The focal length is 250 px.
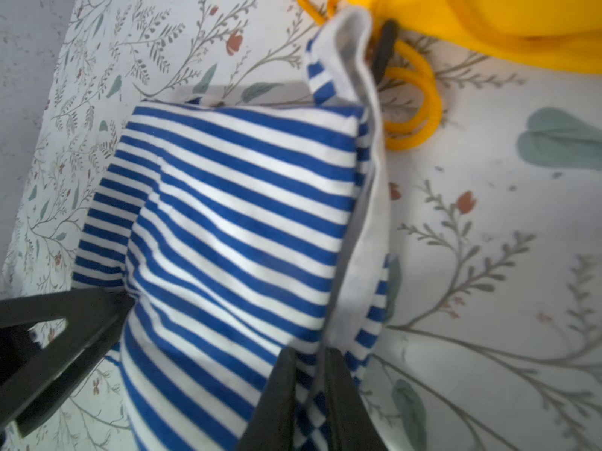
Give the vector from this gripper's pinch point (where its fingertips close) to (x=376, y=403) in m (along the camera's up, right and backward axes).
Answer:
(-0.016, 0.027, -0.003)

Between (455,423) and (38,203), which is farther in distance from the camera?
(38,203)

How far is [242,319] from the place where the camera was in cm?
10.5

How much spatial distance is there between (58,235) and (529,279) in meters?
0.407

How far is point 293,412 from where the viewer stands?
7.8 centimetres

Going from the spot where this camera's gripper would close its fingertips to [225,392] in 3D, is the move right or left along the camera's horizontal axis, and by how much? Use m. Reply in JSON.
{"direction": "left", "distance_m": 0.033}

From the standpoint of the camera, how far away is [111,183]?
15.4 centimetres

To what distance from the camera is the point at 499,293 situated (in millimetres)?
81

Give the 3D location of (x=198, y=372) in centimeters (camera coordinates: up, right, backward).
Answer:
(-5.8, -4.3, -11.0)

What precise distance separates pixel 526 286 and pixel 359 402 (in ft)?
0.206

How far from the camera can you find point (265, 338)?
0.327 ft

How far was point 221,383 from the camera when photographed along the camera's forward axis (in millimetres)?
105

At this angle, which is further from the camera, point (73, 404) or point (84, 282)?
point (73, 404)

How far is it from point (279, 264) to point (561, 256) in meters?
0.091

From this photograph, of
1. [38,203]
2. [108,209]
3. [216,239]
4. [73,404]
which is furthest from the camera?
[38,203]

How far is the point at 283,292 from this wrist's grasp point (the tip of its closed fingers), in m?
0.026

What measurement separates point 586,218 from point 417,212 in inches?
1.85

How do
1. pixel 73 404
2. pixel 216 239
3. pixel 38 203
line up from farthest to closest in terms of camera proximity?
pixel 38 203 > pixel 73 404 > pixel 216 239

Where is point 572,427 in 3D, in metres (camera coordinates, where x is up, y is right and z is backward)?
(-0.054, 0.077, -0.070)

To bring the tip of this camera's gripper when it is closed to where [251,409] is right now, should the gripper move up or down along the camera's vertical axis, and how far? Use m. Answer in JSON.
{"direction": "down", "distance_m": 0.017}

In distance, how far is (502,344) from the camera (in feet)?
0.261

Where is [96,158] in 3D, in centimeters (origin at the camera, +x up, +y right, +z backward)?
(6.4, -20.7, -26.3)

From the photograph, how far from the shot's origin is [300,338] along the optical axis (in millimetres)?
92

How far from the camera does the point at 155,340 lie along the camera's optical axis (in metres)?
0.123

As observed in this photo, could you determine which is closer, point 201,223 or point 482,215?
point 482,215

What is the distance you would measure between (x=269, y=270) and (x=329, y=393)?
43 millimetres

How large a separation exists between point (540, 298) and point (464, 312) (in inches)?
0.86
